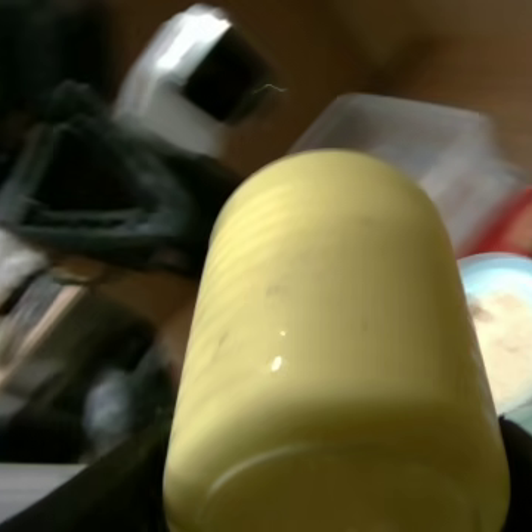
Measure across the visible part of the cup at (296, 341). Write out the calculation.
True size ≈ 5.5 cm
Opposite edges: (189, 341), (475, 341)
Size in pixels = 475 - 189 = 286 px
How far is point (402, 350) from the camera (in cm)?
7.9
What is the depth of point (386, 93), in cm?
91.5
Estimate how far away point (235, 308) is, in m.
0.091
